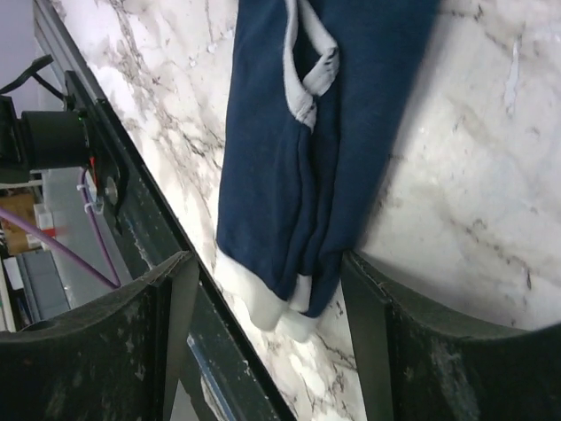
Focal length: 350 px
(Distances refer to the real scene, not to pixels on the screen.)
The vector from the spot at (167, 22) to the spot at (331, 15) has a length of 16 centimeters.
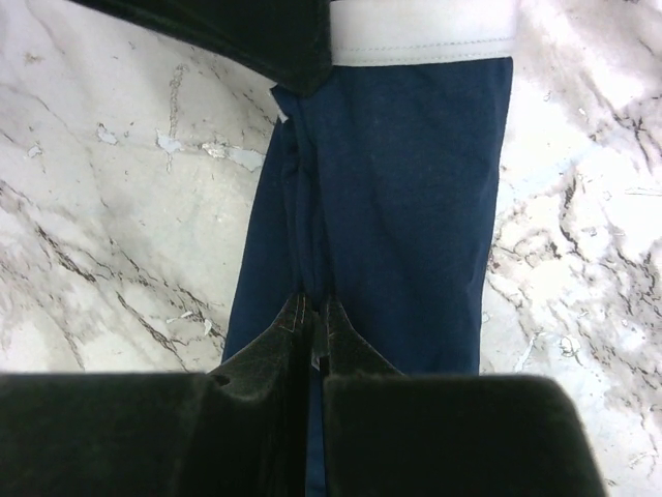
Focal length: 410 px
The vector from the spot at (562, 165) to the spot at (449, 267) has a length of 6 centimeters.
